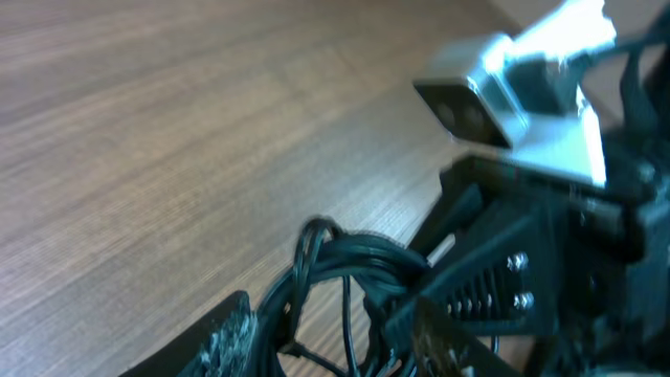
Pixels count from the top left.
> When you look at this photo, can you tell me which of the two, the spot at (240, 224) or the spot at (462, 342), is positioned farther away from the camera that took it?
spot at (240, 224)
> Estimate the true distance between the spot at (176, 270) and the spot at (462, 342). [cm] Just the number.
27.7
> Which is the far one, the spot at (347, 142) or the spot at (555, 61)?
spot at (347, 142)
> Guess how far the spot at (176, 270) is from the lens. [cm] Just the number.
28.8
> What's the camera depth reading for the spot at (454, 252) (cm)? Just the number.
13.8
> How far is the spot at (555, 61) away from the spot at (347, 142) (cm)? Just the number.
30.7
> Give me the depth of the spot at (173, 328). [cm] Just the number.
26.9
